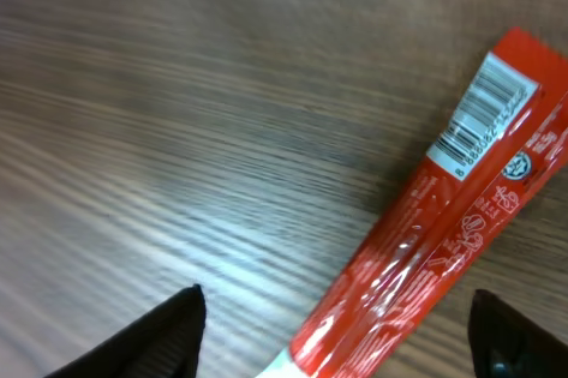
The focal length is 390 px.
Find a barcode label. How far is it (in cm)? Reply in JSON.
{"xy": [501, 89], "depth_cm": 10.6}
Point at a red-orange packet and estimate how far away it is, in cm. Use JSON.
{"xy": [536, 106], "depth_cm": 10.4}
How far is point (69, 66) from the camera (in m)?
0.162
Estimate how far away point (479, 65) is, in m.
0.111
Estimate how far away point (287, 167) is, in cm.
13.6
